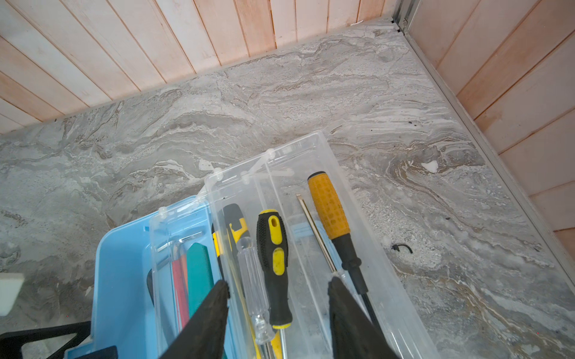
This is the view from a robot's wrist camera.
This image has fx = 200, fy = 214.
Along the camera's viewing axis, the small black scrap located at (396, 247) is 259 mm out.
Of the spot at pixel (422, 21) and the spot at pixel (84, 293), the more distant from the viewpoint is the spot at pixel (422, 21).
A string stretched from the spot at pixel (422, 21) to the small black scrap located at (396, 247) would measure 441 mm.
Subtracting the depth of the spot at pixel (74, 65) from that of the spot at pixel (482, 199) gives -157 mm.
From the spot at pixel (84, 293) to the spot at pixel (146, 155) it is 230 mm.
